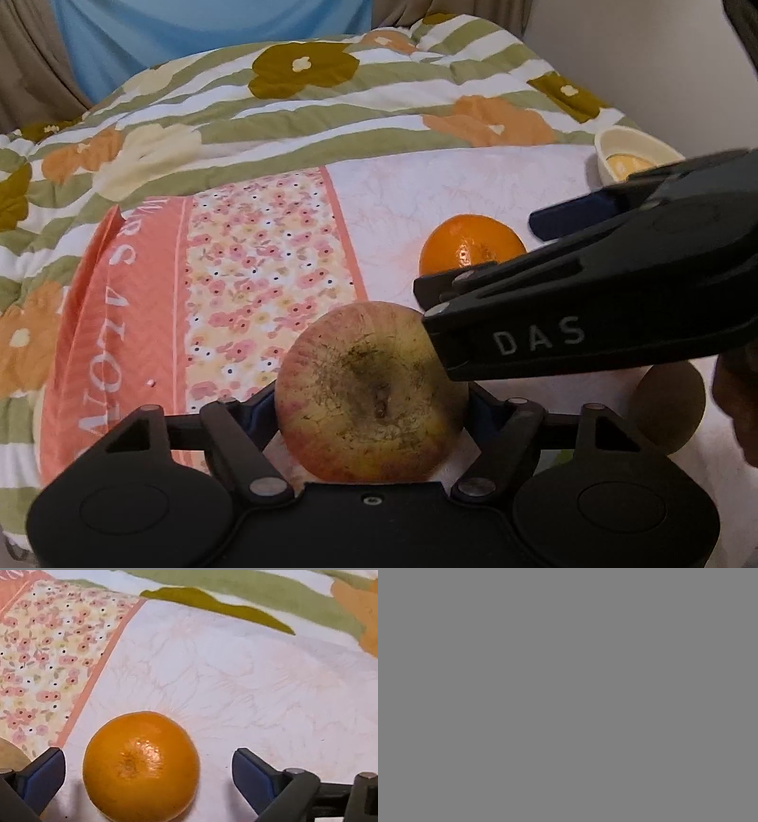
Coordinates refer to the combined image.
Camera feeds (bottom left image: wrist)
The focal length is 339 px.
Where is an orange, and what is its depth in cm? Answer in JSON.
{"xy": [140, 769], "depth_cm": 15.2}
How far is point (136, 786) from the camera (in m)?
0.150
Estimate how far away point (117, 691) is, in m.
0.223
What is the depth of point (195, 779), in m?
0.159
